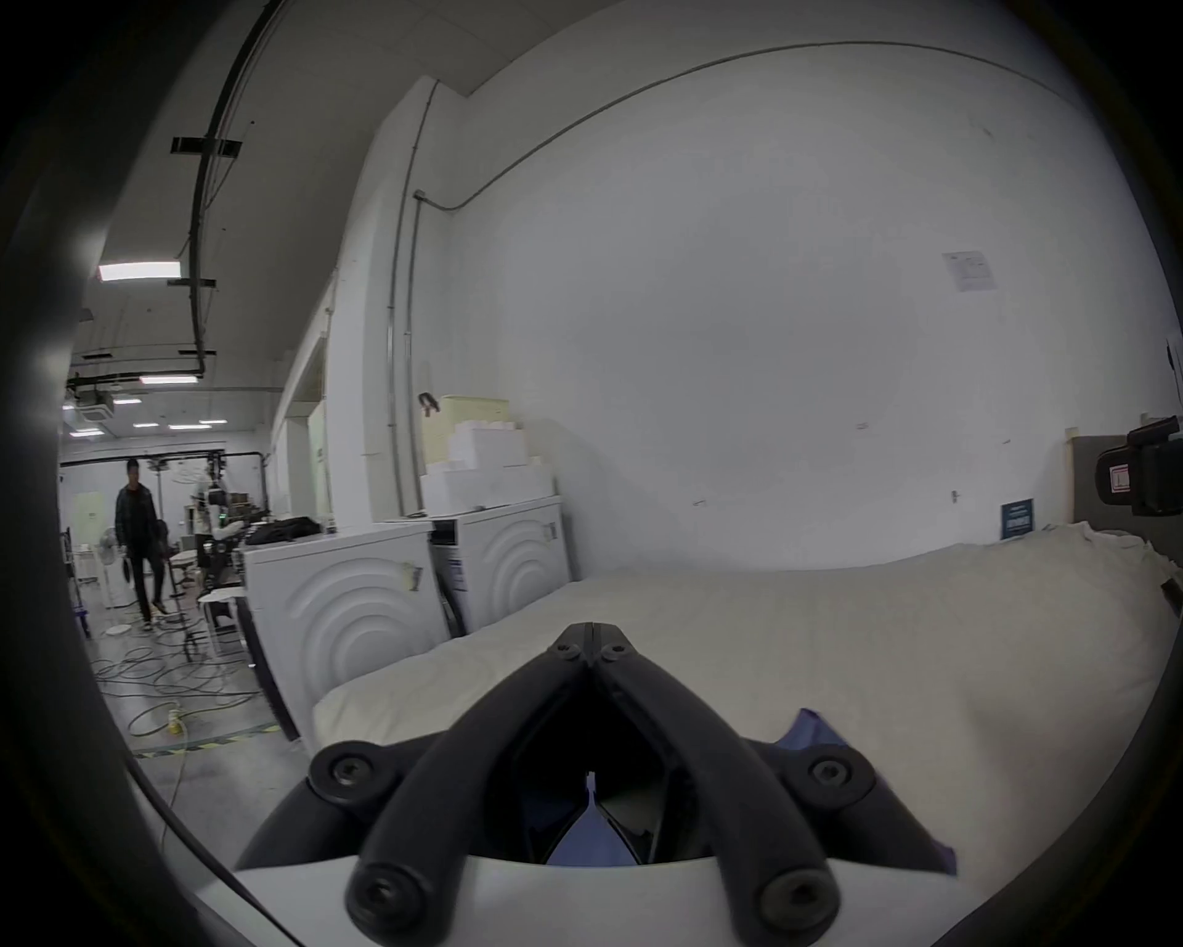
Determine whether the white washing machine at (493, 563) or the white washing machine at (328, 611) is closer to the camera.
the white washing machine at (328, 611)
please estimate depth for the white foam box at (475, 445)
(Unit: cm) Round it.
124 cm
